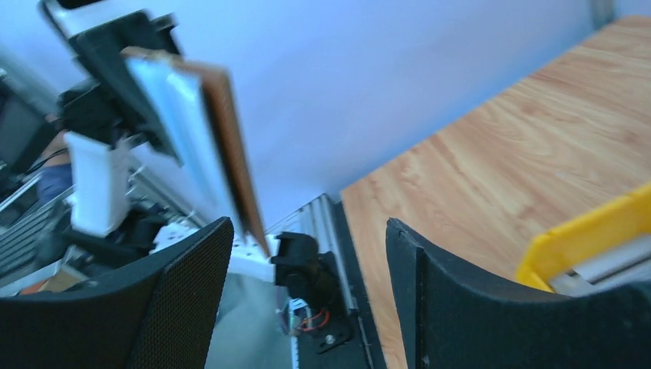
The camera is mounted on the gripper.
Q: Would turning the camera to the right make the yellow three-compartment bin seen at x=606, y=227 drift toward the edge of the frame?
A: No.
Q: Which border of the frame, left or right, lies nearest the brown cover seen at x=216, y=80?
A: Left.
